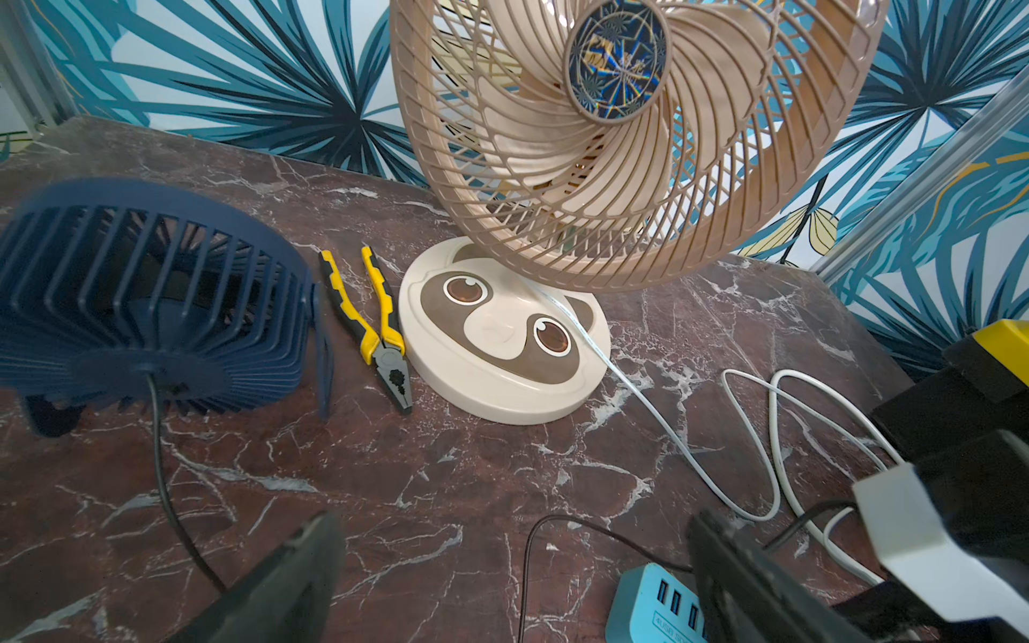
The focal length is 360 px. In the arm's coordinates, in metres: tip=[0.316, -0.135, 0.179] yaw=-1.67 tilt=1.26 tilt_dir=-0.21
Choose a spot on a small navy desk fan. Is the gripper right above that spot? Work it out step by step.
Small navy desk fan: at (149, 294)
Spot straight below the gripper: (419, 619)
Error right in the picture ≈ -0.154 m
Error up in the picture ≈ 0.091 m
Picture right, in the arm's axes = (cos(yaw), sin(yaw)) = (cos(-1.67), sin(-1.67)) = (-0.099, -0.995)
Picture up, in the arm's axes = (-sin(yaw), cos(yaw)) = (0.995, -0.099)
Move = error right * picture right + error up * picture up = -0.154 * (-0.099, -0.995) + 0.091 * (0.995, -0.099) = (0.106, 0.144) m
Goal = tip + move = (0.316, -0.135) + (0.106, 0.144) = (0.422, 0.009) m
Length of the move = sqrt(0.106^2 + 0.144^2) = 0.179 m
Lined up (within 0.02 m)? 0.179 >= 0.02, so no
